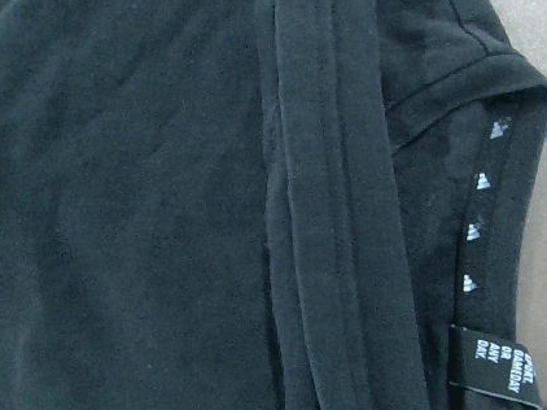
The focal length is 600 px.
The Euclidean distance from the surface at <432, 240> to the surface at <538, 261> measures 1.6 in.
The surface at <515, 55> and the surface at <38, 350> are 8.7 in apart.
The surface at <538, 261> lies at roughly 8.7 in from the camera.
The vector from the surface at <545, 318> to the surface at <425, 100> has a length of 3.7 in.
